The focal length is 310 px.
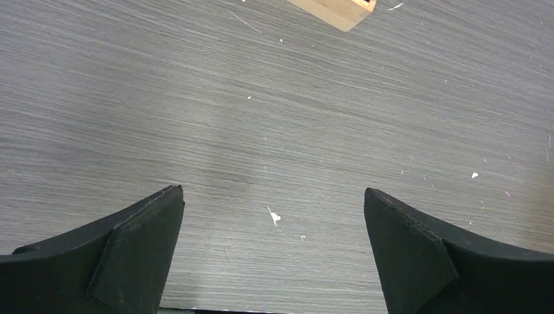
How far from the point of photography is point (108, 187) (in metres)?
0.281

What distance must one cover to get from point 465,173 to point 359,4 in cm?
25.9

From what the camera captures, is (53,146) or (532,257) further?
(53,146)

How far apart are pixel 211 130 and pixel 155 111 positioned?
56 mm

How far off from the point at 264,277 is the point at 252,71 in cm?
21.6

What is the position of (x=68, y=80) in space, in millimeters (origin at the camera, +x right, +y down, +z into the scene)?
(-186, -68, 273)

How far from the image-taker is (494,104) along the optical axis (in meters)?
0.416

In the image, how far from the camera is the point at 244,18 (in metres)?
0.318

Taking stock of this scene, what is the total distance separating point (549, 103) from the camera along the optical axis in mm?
447

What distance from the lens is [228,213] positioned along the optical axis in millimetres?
312

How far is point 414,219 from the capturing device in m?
0.099

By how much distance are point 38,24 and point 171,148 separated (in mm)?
154

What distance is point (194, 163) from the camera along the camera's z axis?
303mm

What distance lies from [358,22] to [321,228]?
0.739ft

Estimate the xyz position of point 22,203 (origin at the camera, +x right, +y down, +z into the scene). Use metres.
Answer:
(-0.218, 0.040, 0.262)

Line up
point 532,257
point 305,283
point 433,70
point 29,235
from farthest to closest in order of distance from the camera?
point 433,70 → point 305,283 → point 29,235 → point 532,257

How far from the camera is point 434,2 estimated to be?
39.0 cm

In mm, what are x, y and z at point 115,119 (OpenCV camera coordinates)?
(-149, -35, 283)

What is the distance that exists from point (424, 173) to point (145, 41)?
0.347 meters

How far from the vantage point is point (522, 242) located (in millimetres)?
429

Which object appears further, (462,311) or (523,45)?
(523,45)

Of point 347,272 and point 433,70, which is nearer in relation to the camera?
point 347,272

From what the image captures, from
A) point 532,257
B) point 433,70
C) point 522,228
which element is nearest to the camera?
point 532,257
